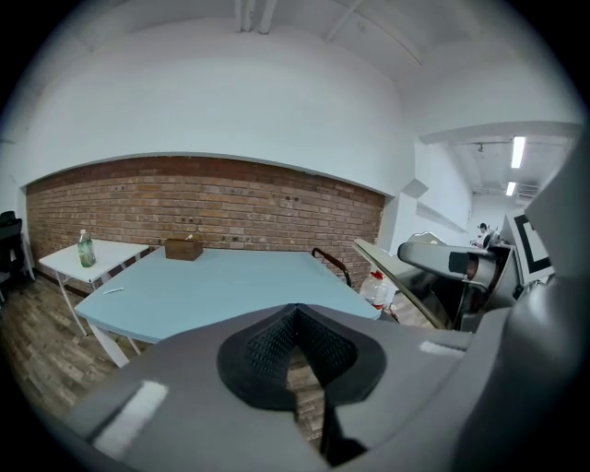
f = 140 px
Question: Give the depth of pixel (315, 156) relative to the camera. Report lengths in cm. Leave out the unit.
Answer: 91.2

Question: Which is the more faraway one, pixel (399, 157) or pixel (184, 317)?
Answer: pixel (399, 157)

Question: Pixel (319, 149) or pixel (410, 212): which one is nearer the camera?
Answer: pixel (319, 149)

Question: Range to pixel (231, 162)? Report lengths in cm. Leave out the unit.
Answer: 87.5

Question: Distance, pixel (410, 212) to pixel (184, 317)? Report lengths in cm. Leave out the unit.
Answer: 199.4

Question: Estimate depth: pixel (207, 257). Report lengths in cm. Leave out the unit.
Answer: 79.1

